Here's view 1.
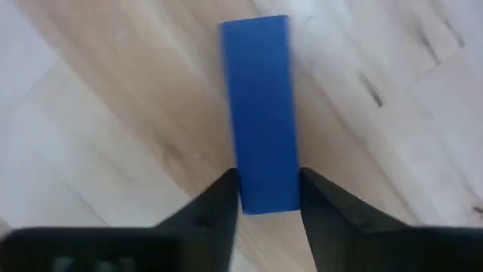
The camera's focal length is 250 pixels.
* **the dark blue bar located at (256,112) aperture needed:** 24 mm
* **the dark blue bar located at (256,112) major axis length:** 72 mm
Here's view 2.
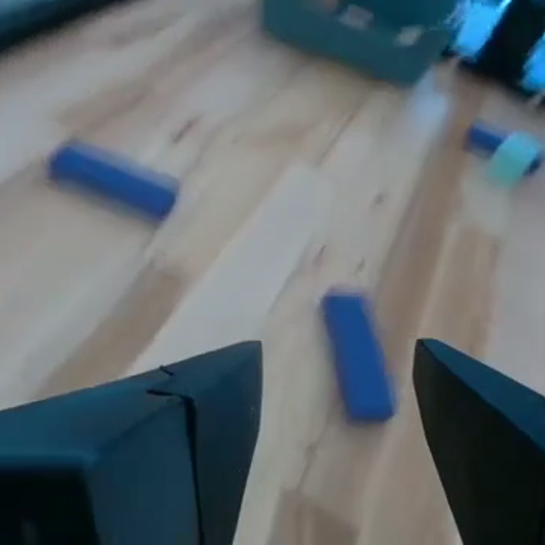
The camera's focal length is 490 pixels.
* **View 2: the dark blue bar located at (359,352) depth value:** 264 mm
